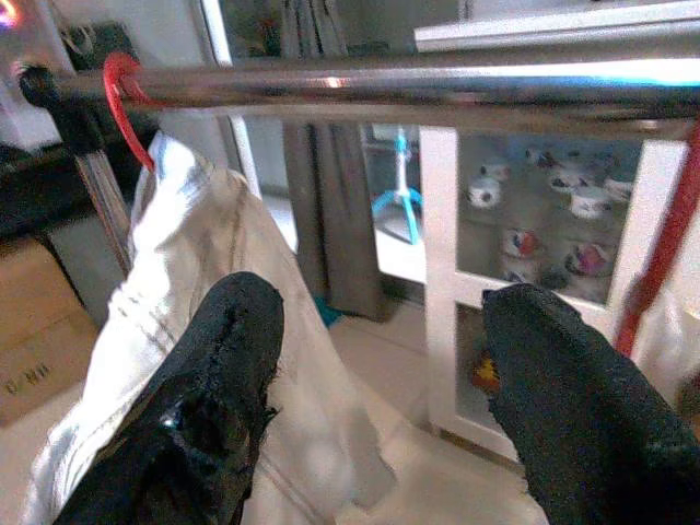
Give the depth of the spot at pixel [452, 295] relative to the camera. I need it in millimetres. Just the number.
828
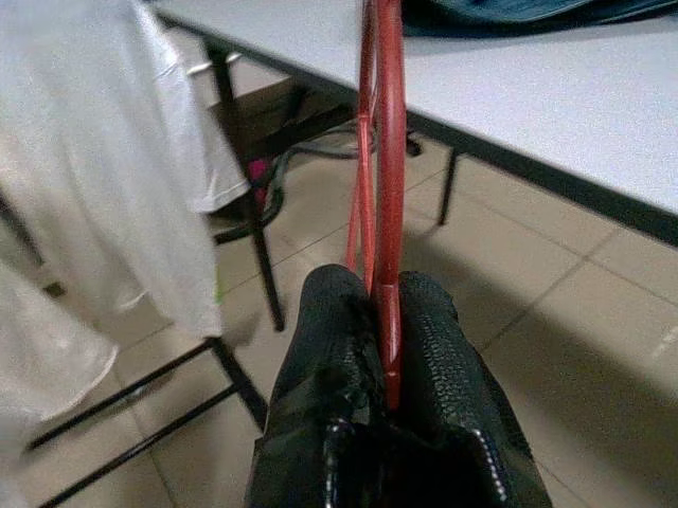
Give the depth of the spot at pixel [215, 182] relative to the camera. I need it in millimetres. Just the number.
509
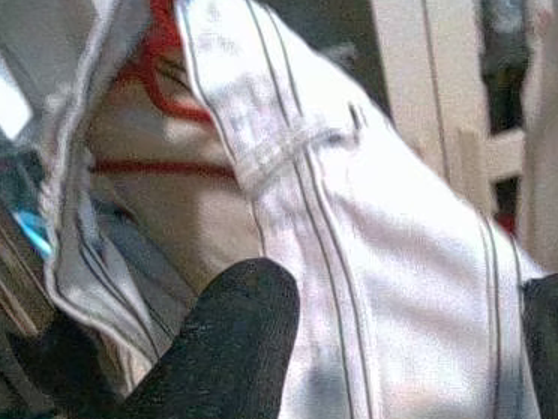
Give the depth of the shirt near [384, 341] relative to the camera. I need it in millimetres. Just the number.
139
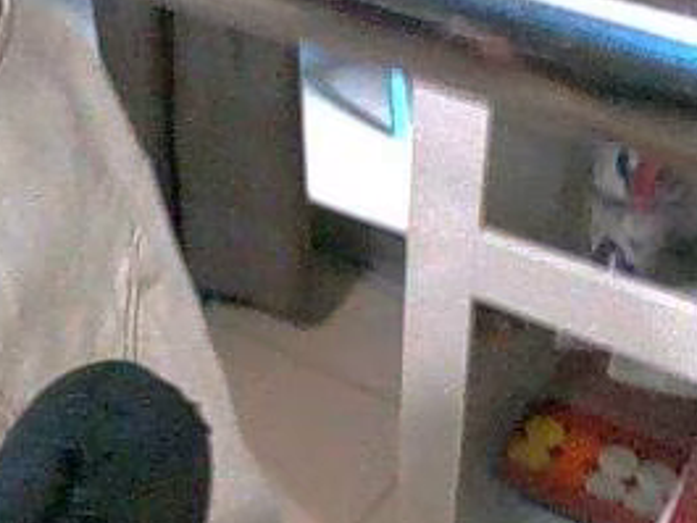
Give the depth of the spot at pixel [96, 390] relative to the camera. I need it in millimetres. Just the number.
92
